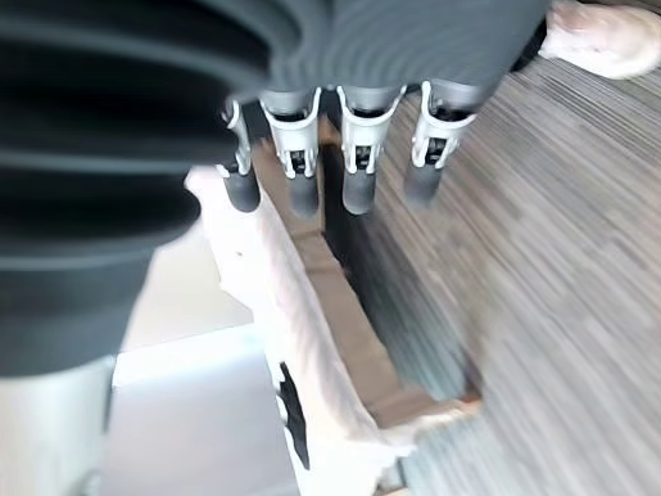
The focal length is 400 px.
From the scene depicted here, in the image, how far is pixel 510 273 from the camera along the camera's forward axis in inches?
39.28

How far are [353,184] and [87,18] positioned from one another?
5.35 inches

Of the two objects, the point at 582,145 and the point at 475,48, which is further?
the point at 582,145

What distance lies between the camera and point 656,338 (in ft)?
2.356

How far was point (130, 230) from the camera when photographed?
0.213 feet

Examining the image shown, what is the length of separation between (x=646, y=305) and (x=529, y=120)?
41.6cm

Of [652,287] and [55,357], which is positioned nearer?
[55,357]

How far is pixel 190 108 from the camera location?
0.205 ft

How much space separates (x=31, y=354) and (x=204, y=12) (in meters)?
0.064

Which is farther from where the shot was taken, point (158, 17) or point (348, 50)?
point (348, 50)

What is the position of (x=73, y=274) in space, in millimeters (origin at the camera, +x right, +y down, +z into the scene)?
(-42, 4, 65)

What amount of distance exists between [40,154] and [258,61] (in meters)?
0.035

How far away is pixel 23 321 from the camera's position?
0.066 metres

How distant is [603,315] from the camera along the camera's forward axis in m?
0.799

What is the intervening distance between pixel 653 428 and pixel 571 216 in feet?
1.335

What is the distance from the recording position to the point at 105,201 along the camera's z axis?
0.202 ft

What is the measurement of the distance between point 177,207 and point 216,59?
2.6cm

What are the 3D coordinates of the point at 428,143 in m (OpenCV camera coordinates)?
(0.034, -0.037, 0.148)

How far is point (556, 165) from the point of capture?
2.767ft

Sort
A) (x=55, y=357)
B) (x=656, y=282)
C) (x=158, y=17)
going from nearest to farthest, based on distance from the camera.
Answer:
(x=158, y=17), (x=55, y=357), (x=656, y=282)

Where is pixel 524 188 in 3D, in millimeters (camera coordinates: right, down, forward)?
(420, -128, 922)

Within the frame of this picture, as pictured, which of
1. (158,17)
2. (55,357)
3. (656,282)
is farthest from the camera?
(656,282)

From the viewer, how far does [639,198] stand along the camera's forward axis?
714mm
